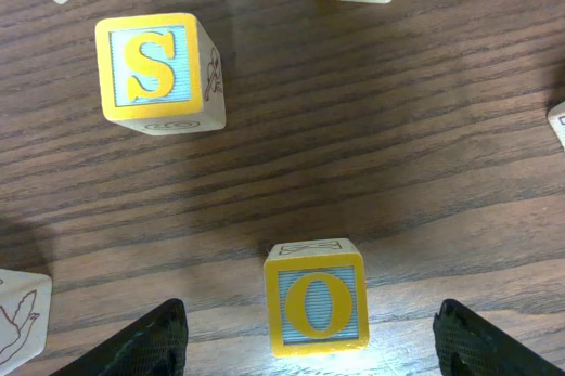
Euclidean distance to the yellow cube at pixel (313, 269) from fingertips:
1.5 centimetres
